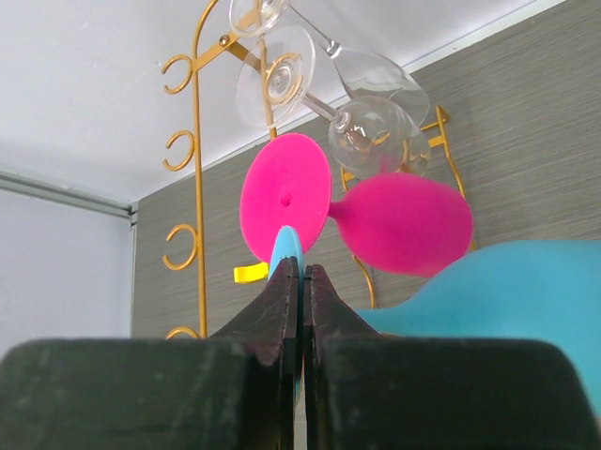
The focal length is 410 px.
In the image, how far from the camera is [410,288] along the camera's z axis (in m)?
0.53

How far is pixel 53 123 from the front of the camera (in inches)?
27.00

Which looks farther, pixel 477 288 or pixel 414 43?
pixel 414 43

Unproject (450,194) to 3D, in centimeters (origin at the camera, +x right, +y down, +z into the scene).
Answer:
(11.8, -2.4, 31.6)

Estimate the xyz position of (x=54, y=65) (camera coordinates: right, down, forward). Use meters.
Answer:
(-0.340, -0.222, 0.566)

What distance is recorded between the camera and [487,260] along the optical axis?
0.592ft

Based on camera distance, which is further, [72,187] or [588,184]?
[72,187]

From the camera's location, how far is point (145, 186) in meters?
0.93

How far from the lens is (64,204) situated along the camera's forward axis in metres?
0.93

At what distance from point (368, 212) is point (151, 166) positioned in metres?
0.68

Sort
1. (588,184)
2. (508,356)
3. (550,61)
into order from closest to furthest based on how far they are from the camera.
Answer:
(508,356), (588,184), (550,61)

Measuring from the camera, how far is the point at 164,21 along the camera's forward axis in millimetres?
514

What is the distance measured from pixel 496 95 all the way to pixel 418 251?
1.087 feet

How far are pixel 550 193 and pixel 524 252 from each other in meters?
0.33

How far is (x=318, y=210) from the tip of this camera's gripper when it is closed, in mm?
72

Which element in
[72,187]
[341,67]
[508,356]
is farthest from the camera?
[72,187]

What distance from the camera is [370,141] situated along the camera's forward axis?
1.069 ft

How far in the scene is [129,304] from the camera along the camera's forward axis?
0.91 m

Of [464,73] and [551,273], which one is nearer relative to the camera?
[551,273]

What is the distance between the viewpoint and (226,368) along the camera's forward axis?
0.112ft

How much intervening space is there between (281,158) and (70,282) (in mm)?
837

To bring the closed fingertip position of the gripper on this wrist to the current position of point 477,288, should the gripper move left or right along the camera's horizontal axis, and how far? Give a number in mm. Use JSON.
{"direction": "right", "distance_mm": 75}

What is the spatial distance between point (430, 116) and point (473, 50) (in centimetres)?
10.4

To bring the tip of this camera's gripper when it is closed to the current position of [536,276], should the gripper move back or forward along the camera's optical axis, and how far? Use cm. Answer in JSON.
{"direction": "forward", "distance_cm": 1.9}

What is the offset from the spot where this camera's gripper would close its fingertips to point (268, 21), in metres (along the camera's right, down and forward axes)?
(-0.022, -0.155, 0.124)

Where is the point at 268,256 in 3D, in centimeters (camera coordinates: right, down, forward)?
(-1.8, 1.8, 22.8)

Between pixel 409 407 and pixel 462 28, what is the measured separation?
63.1 centimetres
